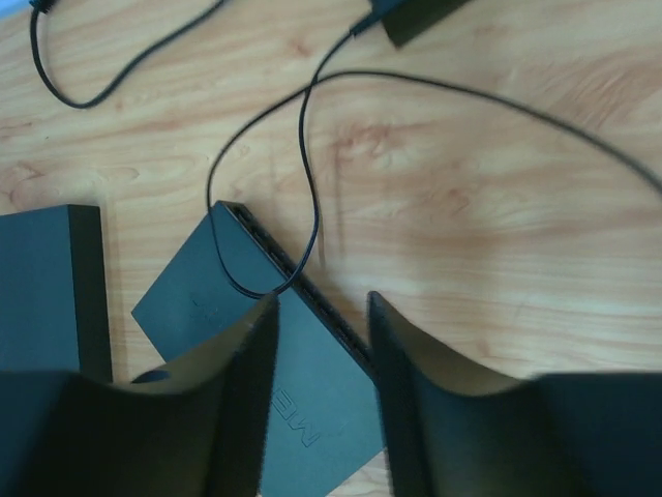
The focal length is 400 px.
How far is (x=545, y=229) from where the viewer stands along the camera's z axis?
18.9 cm

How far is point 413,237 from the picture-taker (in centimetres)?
21.3

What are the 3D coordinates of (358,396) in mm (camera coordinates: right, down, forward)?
(16, 75, 200)

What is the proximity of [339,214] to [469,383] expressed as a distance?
16.6 cm

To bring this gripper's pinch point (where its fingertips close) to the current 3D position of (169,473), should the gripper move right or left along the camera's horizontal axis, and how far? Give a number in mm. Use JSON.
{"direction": "left", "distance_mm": 20}

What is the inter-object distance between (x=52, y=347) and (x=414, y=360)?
0.303 metres

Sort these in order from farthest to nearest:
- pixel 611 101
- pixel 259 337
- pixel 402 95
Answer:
pixel 402 95
pixel 611 101
pixel 259 337

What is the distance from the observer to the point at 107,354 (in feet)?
0.976

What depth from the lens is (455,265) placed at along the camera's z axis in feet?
0.672

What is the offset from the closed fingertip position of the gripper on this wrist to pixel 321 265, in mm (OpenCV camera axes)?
(-2, -9, 84)

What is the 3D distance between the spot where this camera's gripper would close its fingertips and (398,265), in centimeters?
7.9

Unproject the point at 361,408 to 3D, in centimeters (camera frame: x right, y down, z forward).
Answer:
(1.7, 8.1, 19.9)

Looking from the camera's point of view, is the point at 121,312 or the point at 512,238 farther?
the point at 121,312

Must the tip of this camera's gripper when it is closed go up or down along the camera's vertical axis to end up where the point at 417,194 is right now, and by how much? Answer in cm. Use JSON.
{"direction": "up", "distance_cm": 4.8}

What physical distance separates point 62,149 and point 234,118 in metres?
0.164

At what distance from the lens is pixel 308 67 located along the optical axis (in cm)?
23.3

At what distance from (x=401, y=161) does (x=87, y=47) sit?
0.262 m

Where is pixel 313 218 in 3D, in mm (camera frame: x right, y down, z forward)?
(-7, -16, 234)

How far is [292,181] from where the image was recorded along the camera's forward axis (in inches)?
9.41

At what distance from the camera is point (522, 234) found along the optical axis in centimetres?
19.3

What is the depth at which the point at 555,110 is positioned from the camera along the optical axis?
0.186 m

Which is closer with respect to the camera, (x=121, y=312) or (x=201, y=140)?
(x=201, y=140)

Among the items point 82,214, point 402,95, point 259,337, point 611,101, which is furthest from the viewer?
point 82,214

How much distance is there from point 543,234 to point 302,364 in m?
0.136

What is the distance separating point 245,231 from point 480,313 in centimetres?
13.1

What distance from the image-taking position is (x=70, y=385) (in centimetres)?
3.4
